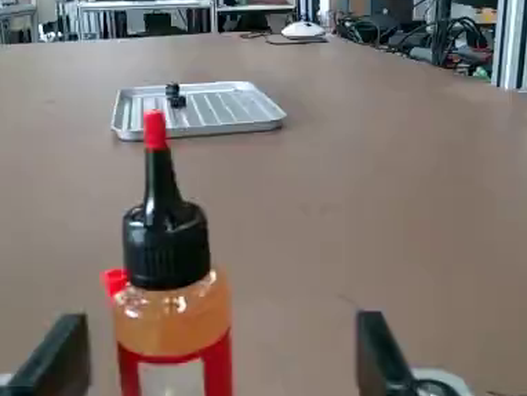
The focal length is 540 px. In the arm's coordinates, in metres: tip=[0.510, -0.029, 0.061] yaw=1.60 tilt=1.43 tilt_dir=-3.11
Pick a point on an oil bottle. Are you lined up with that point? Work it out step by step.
Oil bottle: pixel (170, 331)
Going straight down, the gripper lands at: (226, 320)
Gap right in the image ≈ -0.013 m
Gap up in the image ≈ -0.022 m
Image right, in the arm's axes = (cos(yaw), sin(yaw)) = (cos(1.60), sin(1.60)) = (-0.029, 1.000)
Image up, in the arm's axes = (-sin(yaw), cos(yaw)) = (-1.000, -0.029)
Move = gap right * image right + gap up * image up = -0.013 * (-0.029, 1.000) + (-0.022) * (-1.000, -0.029) = (0.022, -0.012) m
Goal = tip + move = (0.510, -0.029) + (0.022, -0.012) = (0.532, -0.041) m
Distance to move = sqrt(0.022^2 + (-0.012)^2) = 0.025 m
Lined up (within 0.02 m)? 0.025 >= 0.02, so no
